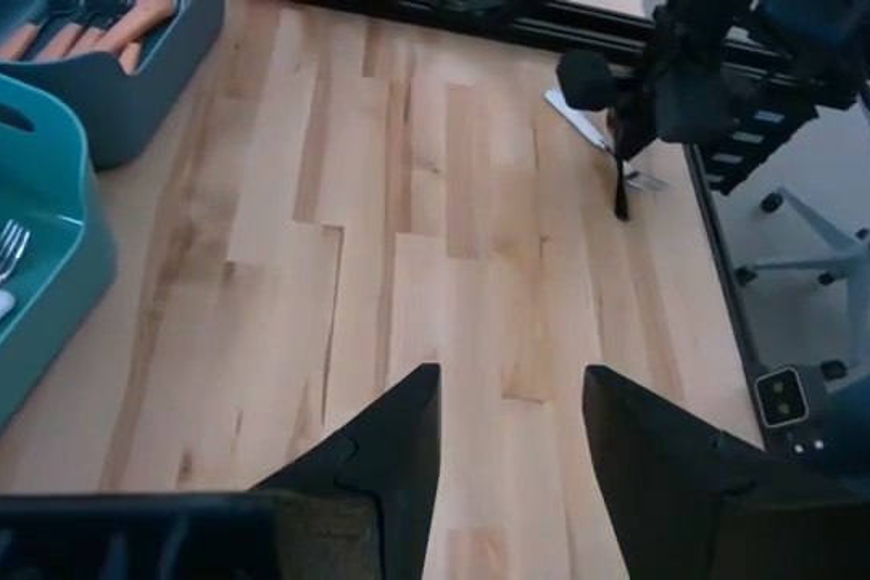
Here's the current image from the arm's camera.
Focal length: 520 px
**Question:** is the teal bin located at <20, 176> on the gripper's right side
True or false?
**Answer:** false

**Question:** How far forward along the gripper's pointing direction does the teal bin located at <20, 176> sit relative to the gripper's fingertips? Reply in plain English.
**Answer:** Something like 27.8 centimeters.

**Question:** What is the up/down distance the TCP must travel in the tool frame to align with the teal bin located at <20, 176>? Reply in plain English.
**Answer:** Roughly 0.9 centimeters up.

